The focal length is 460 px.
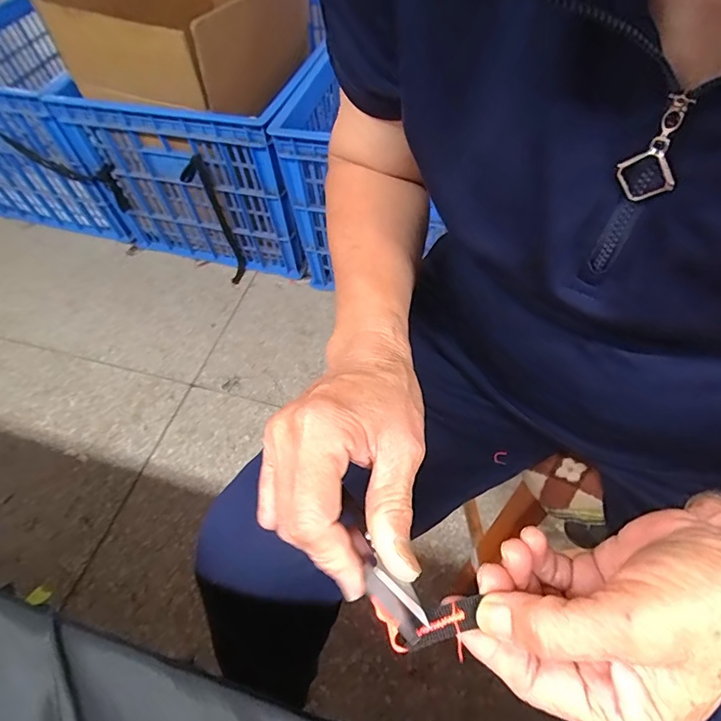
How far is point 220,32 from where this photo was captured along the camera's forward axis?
3.188 feet

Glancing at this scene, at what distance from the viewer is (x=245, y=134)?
1.020m

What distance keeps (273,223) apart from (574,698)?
1.204m

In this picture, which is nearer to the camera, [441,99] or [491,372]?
[441,99]

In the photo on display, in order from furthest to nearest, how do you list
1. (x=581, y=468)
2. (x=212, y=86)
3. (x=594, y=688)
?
(x=212, y=86), (x=581, y=468), (x=594, y=688)

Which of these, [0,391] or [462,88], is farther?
[0,391]

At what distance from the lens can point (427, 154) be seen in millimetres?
242

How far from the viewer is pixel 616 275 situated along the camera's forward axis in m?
0.215

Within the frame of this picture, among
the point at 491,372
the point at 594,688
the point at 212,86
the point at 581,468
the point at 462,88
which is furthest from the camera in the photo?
the point at 212,86

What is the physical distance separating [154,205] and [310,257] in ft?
1.547

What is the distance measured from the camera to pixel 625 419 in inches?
11.55

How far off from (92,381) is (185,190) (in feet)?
1.836

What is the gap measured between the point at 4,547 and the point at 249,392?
0.601m

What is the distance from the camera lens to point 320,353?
120.7cm

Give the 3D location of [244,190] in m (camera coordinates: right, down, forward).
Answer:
(-0.294, -0.430, 1.161)

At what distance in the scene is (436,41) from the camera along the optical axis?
20.9 centimetres

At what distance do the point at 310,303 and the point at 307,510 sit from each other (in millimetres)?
1149

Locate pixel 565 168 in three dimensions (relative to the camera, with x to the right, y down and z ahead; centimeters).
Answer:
(9.2, -8.6, 20.5)

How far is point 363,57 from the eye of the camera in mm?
271

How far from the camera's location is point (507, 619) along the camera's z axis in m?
0.183

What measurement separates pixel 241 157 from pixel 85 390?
0.716 meters

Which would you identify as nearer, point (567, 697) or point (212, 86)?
point (567, 697)

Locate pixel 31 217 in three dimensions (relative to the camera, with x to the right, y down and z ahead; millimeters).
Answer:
(-1117, -485, 1557)
